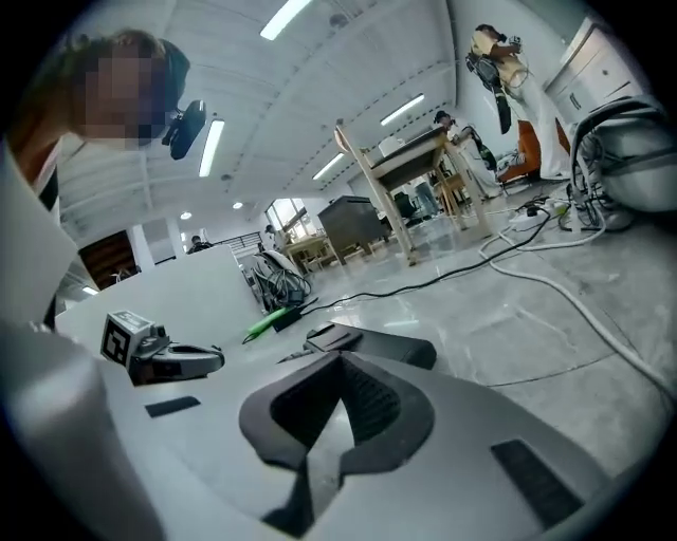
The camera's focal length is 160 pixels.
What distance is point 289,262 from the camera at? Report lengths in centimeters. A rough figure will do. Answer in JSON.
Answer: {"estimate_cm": 111}
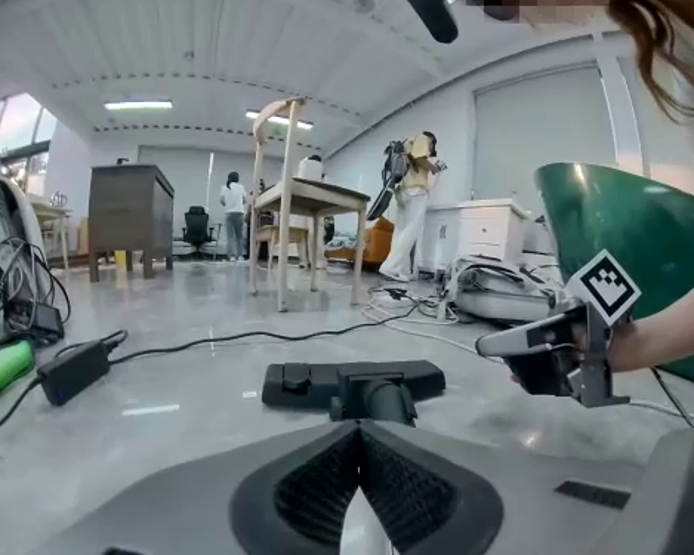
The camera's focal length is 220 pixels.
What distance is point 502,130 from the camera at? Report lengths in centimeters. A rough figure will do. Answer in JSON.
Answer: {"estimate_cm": 214}
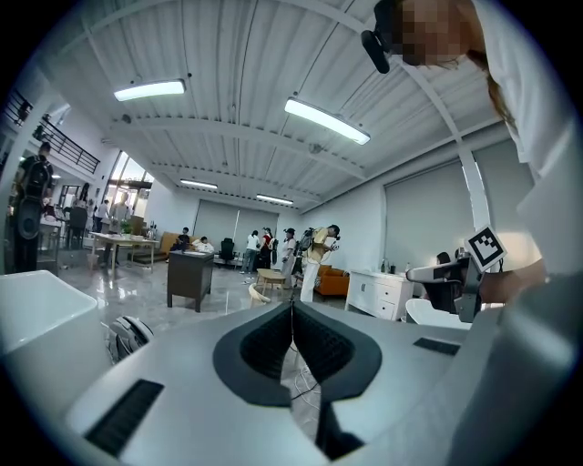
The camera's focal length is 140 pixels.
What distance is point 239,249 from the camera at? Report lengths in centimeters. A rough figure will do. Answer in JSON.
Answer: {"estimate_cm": 485}
